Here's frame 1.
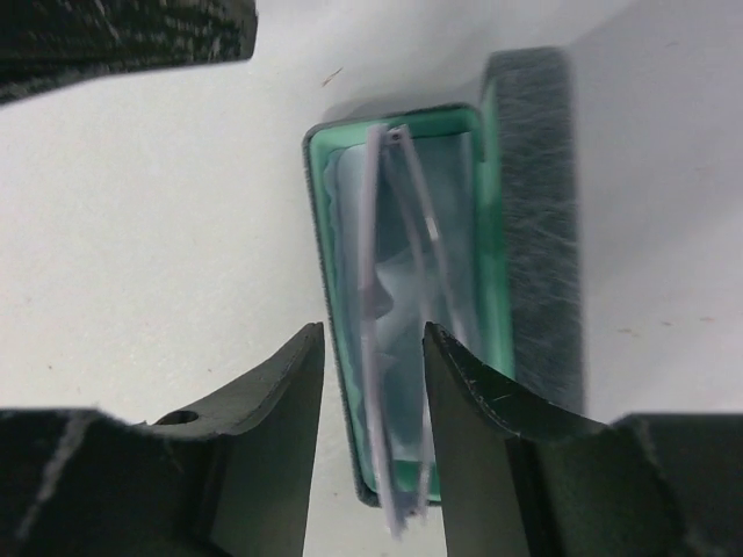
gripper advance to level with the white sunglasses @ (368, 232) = 46 mm.
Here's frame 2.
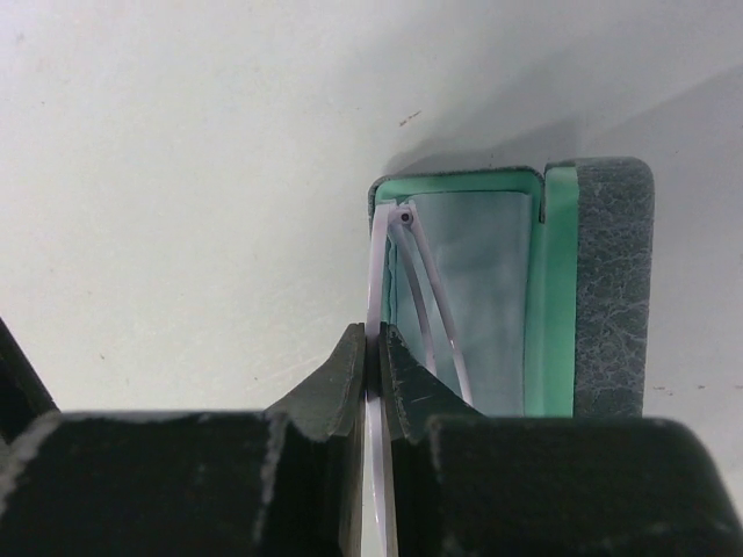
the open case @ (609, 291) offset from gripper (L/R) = Right: 57 mm.
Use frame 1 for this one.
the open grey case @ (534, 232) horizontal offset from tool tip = Right: 36 mm.
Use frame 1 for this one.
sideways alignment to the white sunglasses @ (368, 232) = Left: 2 mm.
